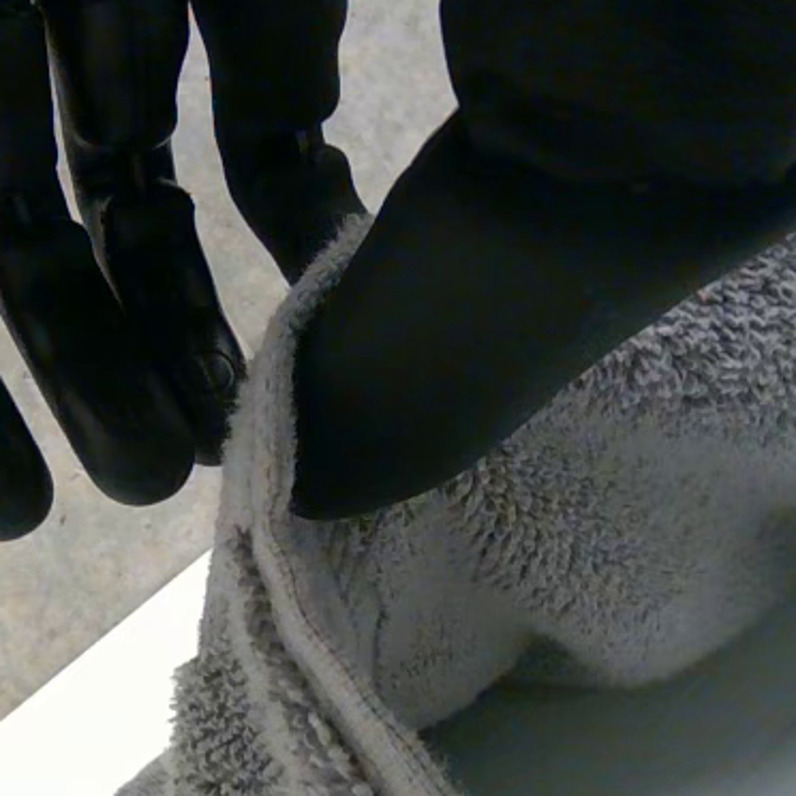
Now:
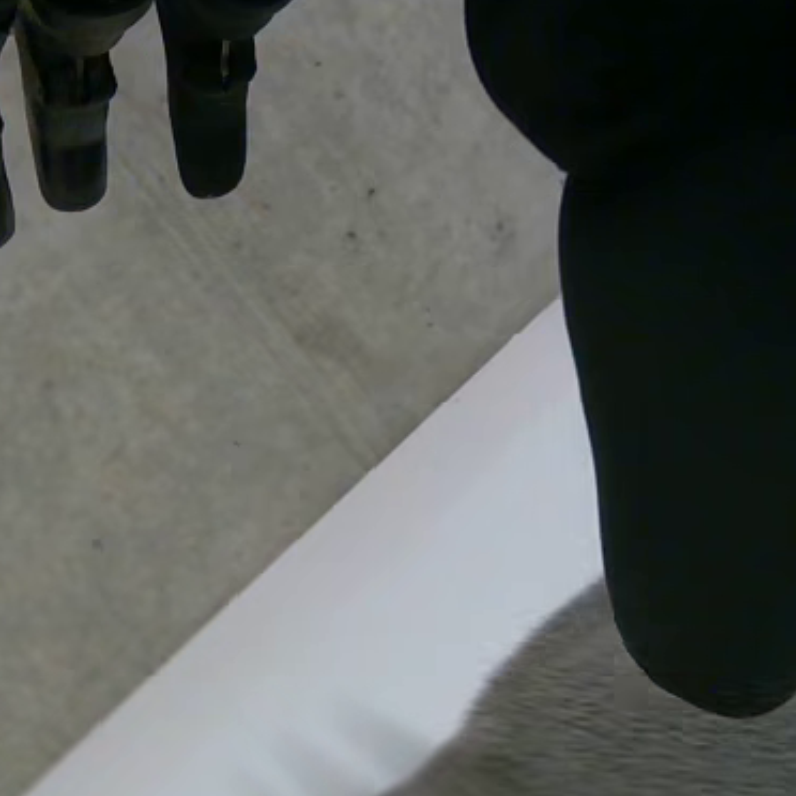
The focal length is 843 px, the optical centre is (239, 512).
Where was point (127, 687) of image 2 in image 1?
[82, 646]
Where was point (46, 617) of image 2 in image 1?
[13, 580]
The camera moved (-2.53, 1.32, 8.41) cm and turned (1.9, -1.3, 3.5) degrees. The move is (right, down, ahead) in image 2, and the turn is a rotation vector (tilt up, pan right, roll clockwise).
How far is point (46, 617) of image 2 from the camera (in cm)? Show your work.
Match in image 1: (13, 580)
Lens distortion: small
With the camera's turn undone = (13, 580) rotated by (-1.9, 1.3, -3.5) degrees = (38, 621)
Disparity in x = 38 - 46 = -8 px, too small to triangulate
Estimated depth ≈ 61.6 cm
